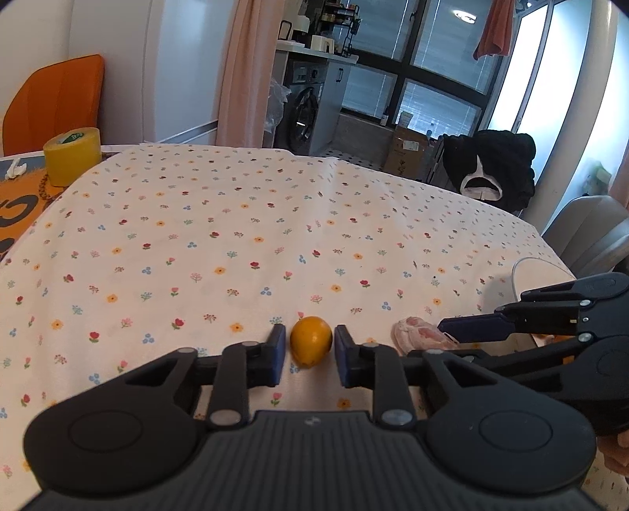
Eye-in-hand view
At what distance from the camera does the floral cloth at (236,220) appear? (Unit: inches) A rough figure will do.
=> 10
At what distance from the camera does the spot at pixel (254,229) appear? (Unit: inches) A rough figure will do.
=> 10
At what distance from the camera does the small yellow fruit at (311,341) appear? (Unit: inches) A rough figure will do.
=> 6
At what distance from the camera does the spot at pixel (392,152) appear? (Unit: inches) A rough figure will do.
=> 88
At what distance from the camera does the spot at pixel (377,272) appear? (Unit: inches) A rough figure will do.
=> 9
